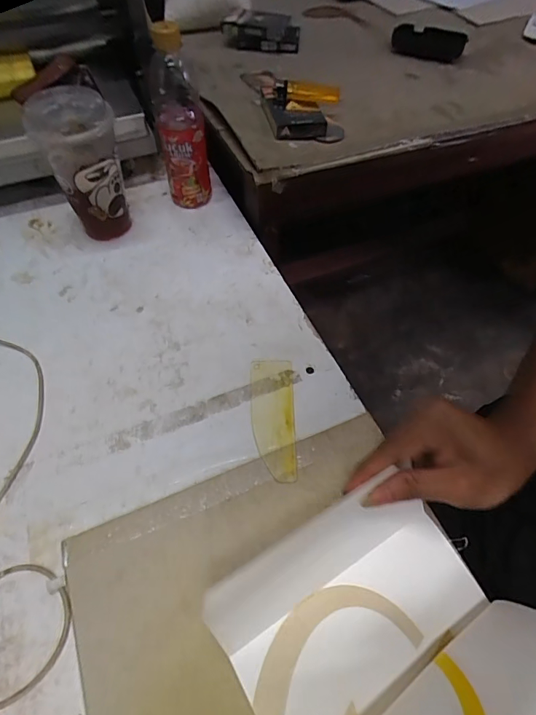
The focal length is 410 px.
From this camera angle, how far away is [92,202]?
1.569 ft

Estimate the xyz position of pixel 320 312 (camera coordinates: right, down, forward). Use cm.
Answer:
(17.6, -15.0, 137.9)

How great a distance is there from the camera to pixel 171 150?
51.0 cm

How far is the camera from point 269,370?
0.414 metres

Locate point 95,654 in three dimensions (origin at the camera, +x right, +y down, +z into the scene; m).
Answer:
(-0.118, 0.203, 0.281)

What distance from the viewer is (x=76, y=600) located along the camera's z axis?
0.982 ft

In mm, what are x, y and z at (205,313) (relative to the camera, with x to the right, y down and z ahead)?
(-69, -49, 456)

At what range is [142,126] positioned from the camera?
546 millimetres

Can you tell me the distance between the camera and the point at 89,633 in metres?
0.288

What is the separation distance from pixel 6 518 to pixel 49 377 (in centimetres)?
13.3

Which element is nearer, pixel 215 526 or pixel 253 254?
pixel 215 526

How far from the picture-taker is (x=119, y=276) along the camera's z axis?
1.606 feet

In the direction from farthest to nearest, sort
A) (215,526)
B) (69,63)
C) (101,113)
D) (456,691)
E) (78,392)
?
1. (69,63)
2. (101,113)
3. (78,392)
4. (215,526)
5. (456,691)

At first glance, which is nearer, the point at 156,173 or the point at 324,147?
the point at 324,147

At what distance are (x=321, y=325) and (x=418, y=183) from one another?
814 millimetres

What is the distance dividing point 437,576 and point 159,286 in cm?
39.0

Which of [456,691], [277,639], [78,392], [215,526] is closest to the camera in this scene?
[456,691]

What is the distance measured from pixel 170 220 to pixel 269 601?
1.507 ft

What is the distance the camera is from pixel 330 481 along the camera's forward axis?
0.348 m

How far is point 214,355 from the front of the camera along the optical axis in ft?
1.396

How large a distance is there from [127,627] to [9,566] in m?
0.107

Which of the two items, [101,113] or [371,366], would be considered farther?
[371,366]

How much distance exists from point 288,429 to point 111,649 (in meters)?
0.206
